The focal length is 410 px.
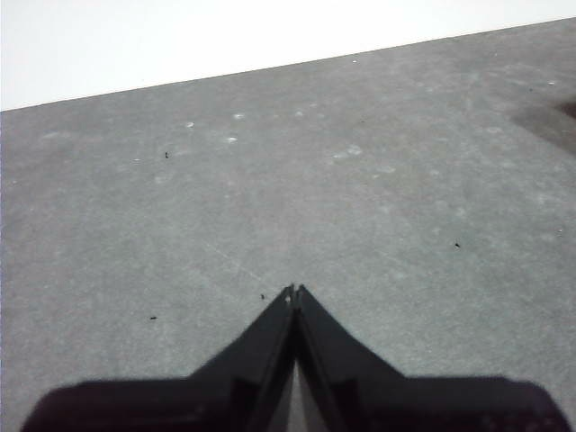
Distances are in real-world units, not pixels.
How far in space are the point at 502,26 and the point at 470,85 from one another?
305 mm

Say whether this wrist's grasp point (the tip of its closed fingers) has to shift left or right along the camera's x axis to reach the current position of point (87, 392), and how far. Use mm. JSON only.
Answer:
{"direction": "left", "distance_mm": 28}

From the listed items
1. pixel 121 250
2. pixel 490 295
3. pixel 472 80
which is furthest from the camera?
pixel 472 80

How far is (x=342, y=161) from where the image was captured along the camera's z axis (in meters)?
0.414

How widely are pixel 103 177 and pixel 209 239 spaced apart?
17.7 cm

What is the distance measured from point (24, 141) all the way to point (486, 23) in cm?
77.0

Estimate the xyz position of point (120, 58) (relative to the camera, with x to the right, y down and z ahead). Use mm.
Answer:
(-269, -243, 633)

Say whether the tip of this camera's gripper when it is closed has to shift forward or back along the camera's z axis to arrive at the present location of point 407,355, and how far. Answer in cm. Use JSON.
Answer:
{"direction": "forward", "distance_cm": 9.4}

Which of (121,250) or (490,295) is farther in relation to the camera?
(121,250)

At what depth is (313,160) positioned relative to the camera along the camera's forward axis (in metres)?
0.421

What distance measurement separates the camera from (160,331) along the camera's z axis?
0.839ft

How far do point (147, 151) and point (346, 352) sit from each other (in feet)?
1.431

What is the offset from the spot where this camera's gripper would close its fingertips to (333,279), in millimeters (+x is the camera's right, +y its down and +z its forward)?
(26, 16, 146)

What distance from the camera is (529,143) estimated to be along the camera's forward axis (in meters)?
0.410

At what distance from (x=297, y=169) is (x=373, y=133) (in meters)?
0.111

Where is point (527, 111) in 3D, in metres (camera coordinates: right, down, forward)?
(0.268, -0.121, 0.472)

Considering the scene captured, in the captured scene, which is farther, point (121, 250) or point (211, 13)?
point (211, 13)

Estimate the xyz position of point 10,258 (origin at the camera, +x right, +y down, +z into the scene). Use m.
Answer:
(-0.228, 0.034, 0.329)

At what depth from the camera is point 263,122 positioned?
20.16 inches

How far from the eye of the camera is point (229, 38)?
0.652 metres

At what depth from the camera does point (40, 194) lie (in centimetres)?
41.0

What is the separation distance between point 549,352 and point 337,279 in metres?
0.126

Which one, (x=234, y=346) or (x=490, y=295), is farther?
(x=490, y=295)

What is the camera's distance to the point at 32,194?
411 millimetres

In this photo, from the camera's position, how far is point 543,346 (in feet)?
0.733

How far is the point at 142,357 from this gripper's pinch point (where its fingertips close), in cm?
15.1

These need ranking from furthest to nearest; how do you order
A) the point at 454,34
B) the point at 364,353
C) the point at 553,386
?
the point at 454,34
the point at 553,386
the point at 364,353
